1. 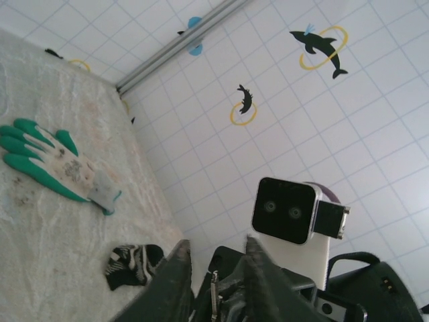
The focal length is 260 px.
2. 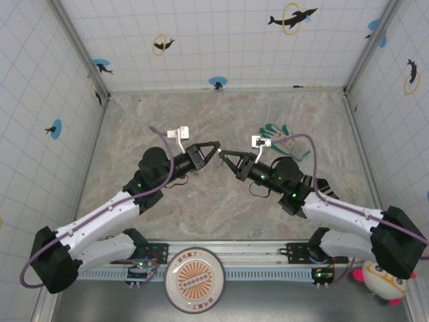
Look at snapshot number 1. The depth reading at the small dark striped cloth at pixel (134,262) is 462 millimetres.
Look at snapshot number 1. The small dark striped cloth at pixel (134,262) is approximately 75 millimetres in width.
